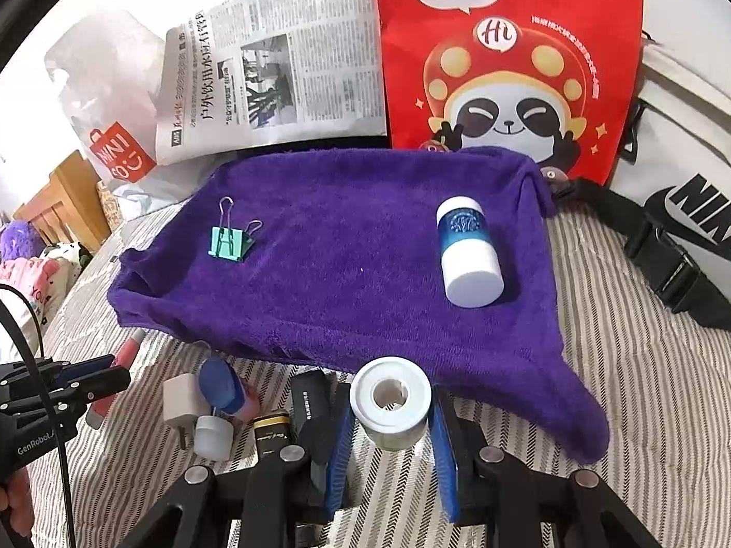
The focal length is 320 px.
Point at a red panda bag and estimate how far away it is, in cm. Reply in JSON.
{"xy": [521, 57], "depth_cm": 18.3}
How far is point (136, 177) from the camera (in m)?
0.283
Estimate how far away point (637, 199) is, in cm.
22.3
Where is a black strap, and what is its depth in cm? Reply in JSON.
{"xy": [633, 221], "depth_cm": 21.9}
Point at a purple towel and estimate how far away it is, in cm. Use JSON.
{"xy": [338, 284], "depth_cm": 22.1}
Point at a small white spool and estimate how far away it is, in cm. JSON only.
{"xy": [386, 382], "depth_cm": 11.3}
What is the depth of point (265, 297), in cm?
22.1
